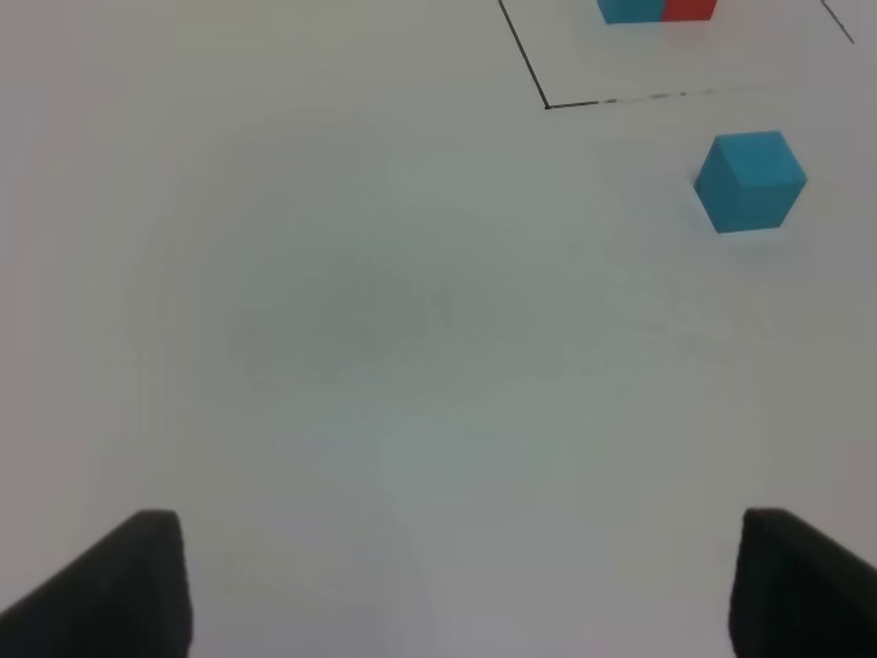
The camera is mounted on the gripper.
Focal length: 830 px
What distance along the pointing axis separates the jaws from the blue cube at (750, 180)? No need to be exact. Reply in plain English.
Depth-wise, along the approach, the blue cube at (750, 180) lies in front of the fingers by 34 centimetres.

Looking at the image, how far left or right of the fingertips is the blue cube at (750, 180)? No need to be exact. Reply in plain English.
The side-to-side move that centers the gripper on the blue cube at (750, 180) is 16 centimetres right.

